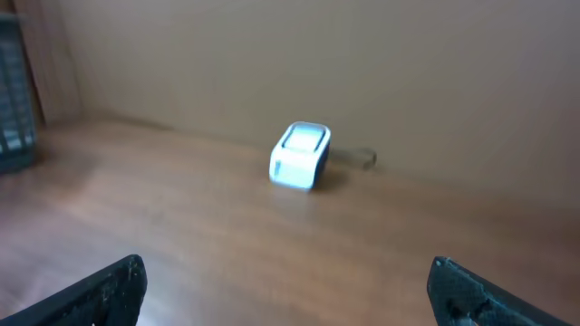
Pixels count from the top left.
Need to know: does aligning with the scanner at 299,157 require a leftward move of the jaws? no
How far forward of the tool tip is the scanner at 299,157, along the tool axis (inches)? 16.4 inches
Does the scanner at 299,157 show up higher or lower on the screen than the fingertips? higher
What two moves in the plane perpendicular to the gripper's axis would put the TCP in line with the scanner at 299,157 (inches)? 0.8 inches right, then 5.6 inches down
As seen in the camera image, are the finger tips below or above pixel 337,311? above
